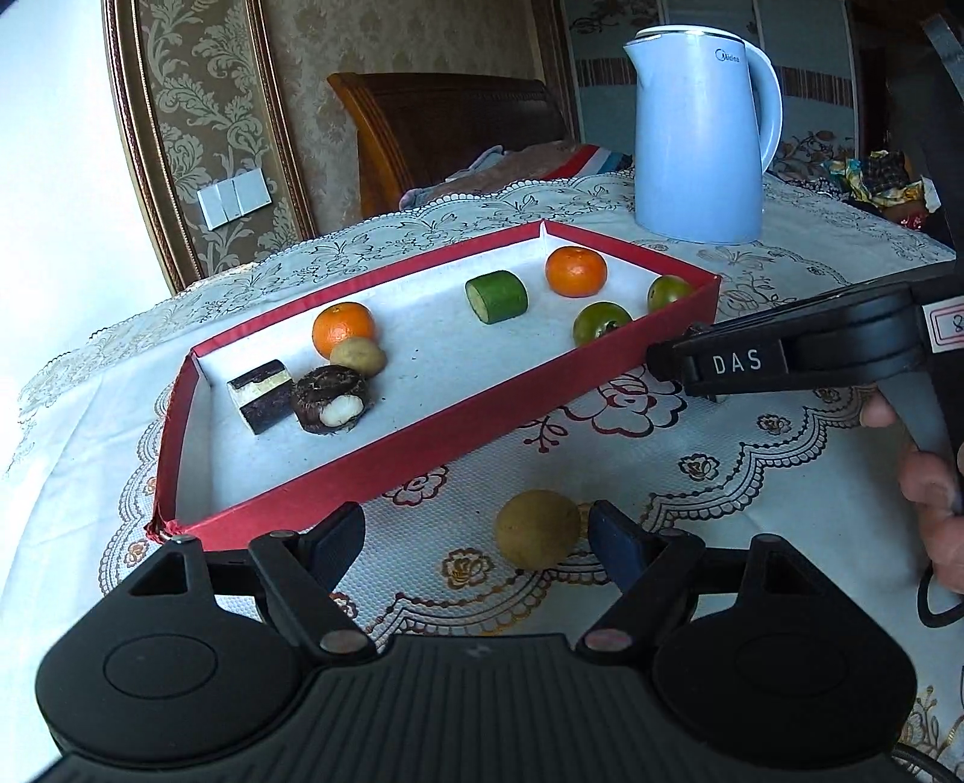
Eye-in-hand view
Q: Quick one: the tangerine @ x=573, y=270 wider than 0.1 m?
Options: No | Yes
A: No
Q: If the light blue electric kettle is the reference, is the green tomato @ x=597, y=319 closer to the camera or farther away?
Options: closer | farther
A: closer
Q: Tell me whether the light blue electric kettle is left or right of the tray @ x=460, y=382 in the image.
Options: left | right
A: right
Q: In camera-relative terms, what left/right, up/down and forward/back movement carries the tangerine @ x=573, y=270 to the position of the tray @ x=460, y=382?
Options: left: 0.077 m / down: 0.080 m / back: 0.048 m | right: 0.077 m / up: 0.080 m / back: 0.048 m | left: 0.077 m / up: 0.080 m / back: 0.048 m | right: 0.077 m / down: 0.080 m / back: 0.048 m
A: left: 0.077 m / down: 0.080 m / back: 0.048 m
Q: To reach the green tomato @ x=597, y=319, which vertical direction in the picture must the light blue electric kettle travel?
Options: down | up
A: down
